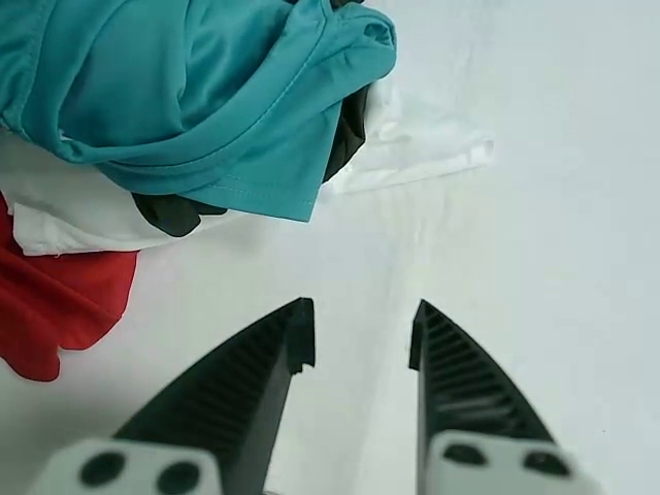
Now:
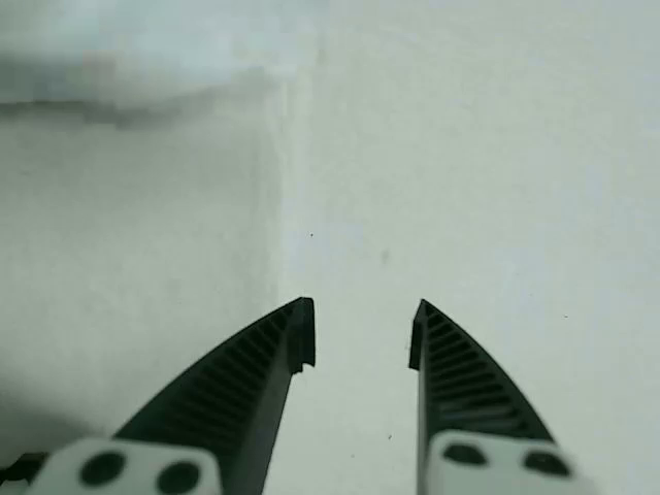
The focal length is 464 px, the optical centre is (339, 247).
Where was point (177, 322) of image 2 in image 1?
[311, 383]
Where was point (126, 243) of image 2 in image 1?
hidden
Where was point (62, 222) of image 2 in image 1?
[248, 296]
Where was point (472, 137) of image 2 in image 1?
[544, 275]
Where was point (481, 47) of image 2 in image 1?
[556, 215]
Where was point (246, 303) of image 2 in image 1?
[364, 376]
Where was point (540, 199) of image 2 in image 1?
[590, 327]
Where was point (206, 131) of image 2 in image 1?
[360, 247]
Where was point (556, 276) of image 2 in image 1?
[598, 389]
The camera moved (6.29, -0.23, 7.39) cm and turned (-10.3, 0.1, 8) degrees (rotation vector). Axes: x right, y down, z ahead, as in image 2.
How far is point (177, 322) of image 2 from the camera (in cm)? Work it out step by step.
Same point in image 1: (311, 383)
Lens distortion: small
With the camera's turn undone = (311, 383) rotated by (10.3, -0.1, -8) degrees = (324, 299)
Shift in x = 324 - 177 = 147 px
Pixels from centre = 324 - 339 = -15 px
Depth = (focal length * move right - pixels from centre * move ahead) / shift = (464 * 6.29 - (-15) * 7.39) / 147 = (2918.56 - (-110.85)) / 147 = 3029.41 / 147 = 20.6 cm
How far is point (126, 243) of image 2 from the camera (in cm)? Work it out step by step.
Same point in image 1: hidden, so can't triangulate
Estimated depth ≈ 19.7 cm
